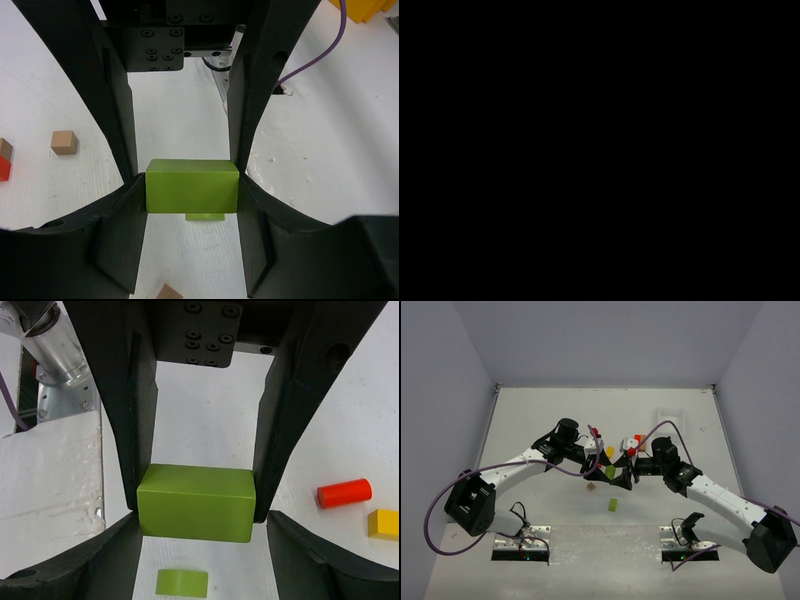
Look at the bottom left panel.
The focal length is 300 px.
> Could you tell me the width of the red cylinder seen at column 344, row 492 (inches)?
around 0.9 inches
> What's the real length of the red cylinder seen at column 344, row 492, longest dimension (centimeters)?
around 5.6 centimeters
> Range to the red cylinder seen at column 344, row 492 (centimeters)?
around 31.5 centimeters
